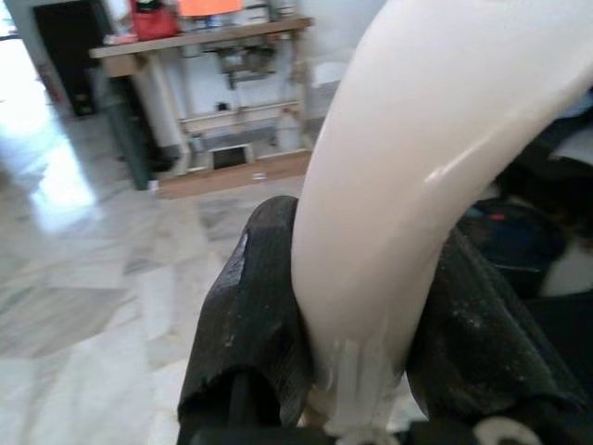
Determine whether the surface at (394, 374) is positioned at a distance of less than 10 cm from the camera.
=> yes
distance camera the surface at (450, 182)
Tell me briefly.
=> Roughly 6.1 cm from the viewpoint.
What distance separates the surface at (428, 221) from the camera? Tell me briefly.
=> The depth is 6.4 cm.
